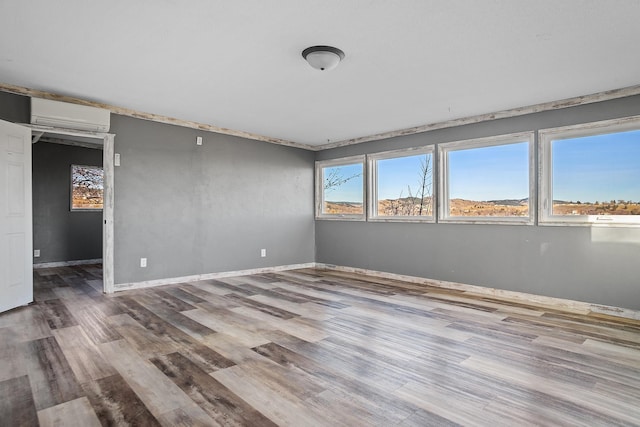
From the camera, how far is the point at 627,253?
3898 millimetres

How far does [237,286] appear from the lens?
17.4 feet

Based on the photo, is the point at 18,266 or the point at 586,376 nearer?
the point at 586,376

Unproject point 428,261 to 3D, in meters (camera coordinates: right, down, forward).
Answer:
(1.67, 0.74, 5.58)

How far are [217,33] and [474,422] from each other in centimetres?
308

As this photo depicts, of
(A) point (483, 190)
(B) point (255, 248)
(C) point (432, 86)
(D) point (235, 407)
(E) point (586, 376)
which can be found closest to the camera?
(D) point (235, 407)

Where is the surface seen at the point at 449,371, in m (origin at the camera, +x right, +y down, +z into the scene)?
(0.89, 1.09, 2.50)

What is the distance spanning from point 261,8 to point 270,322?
2.72 metres

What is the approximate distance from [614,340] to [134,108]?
591 cm

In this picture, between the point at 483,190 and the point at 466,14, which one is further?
the point at 483,190

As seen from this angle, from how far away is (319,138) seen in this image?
6.67 metres

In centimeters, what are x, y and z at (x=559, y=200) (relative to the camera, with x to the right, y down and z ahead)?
(293, -16, 443)

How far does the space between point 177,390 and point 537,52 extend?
3738mm

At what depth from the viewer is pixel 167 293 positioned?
480 centimetres

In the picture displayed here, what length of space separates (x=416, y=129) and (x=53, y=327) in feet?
17.2

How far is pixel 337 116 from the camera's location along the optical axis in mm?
5184

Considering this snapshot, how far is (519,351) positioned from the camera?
2.87m

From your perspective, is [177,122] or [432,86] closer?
[432,86]

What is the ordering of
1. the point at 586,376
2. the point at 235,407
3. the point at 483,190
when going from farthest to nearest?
the point at 483,190 → the point at 586,376 → the point at 235,407

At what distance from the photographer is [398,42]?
2912 mm

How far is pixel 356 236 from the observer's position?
21.8 feet

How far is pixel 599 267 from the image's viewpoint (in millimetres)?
4070

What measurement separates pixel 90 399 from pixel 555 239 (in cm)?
485
